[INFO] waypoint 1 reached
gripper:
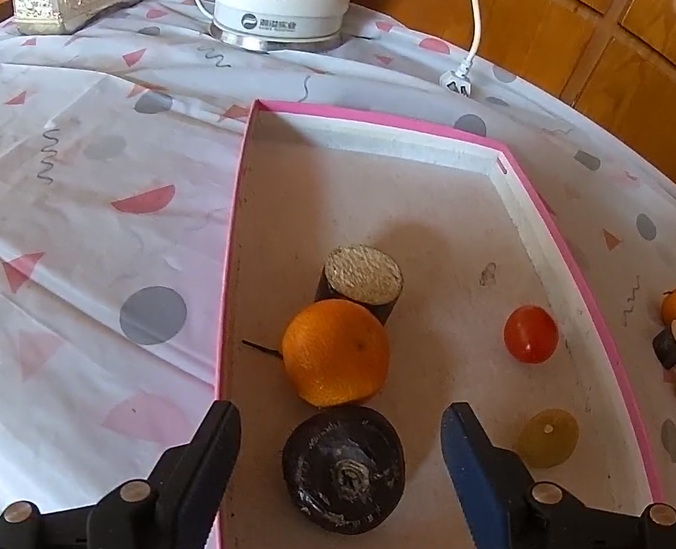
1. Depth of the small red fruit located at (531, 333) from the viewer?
0.183 m
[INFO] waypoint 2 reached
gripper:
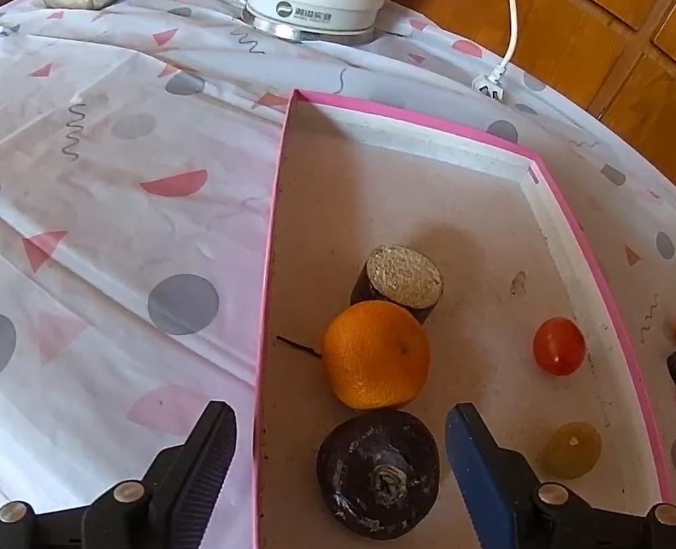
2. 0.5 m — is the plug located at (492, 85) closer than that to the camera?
yep
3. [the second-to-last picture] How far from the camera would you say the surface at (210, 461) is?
0.085 m
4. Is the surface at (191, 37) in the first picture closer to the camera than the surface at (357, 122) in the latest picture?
nope
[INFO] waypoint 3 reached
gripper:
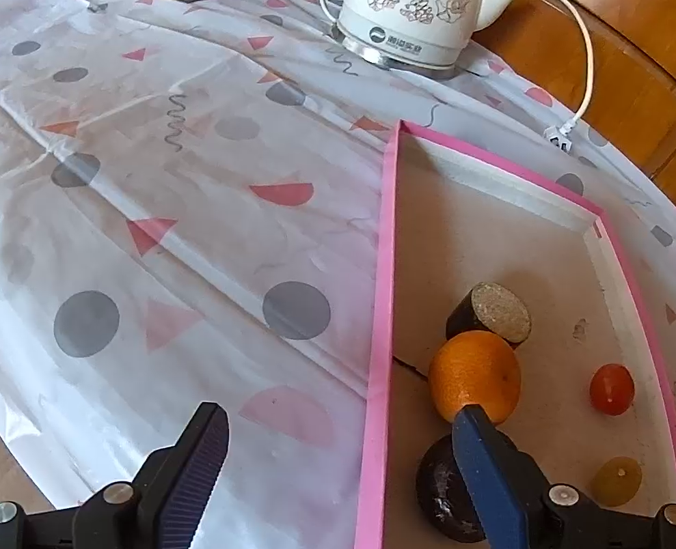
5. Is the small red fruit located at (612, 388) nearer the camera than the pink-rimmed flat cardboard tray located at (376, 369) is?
nope
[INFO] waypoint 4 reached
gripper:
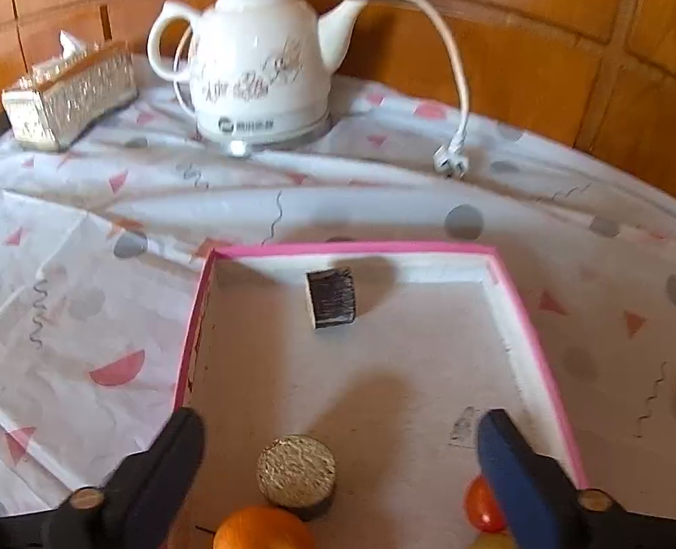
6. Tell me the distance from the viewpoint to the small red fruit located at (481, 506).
0.155 m
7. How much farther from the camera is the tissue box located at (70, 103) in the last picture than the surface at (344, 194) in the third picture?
0.171 m
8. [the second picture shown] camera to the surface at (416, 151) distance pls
0.278 m
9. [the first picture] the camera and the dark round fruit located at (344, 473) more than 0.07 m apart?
yep
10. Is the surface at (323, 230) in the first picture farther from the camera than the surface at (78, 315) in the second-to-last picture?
yep
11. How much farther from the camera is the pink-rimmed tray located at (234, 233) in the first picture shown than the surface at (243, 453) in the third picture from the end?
0.045 m
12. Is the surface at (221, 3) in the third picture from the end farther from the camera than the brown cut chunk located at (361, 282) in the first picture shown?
yep
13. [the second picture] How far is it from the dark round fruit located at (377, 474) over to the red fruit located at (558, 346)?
0.114 m
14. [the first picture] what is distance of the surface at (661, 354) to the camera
0.237 m
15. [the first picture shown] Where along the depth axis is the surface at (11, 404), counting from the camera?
0.128 m
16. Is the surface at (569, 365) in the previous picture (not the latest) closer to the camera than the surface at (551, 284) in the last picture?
yep
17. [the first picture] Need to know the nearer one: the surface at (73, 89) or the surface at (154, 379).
the surface at (154, 379)
